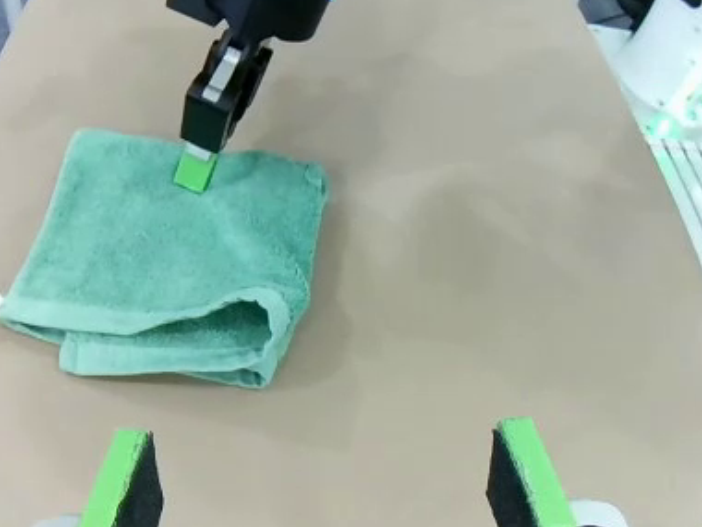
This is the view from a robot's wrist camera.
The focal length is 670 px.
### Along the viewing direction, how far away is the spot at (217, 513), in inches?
approx. 13.6 in

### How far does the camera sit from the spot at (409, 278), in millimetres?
approx. 455 mm

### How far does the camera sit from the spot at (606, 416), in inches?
approx. 16.2 in

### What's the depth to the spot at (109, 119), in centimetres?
approx. 50.9 cm

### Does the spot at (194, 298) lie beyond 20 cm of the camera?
yes

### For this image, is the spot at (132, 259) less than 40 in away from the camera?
yes

